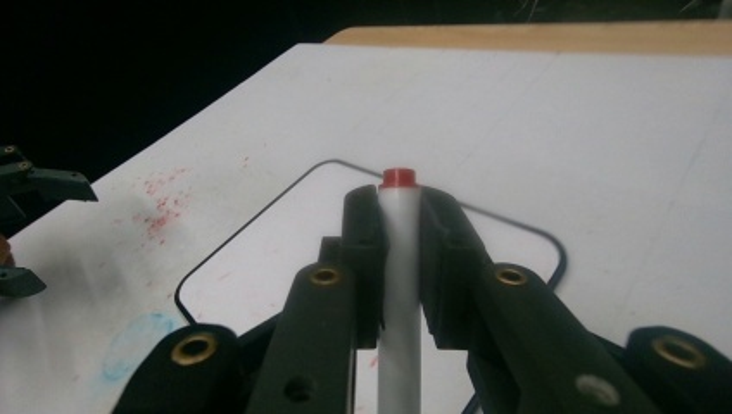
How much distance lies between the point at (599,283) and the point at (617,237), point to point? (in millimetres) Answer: 31 mm
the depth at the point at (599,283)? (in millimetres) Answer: 176 mm
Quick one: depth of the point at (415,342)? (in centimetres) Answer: 9.1 cm
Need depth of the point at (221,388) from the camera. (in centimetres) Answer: 5.3 cm
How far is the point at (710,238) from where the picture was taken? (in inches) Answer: 6.9 in
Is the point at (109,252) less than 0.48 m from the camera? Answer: Yes
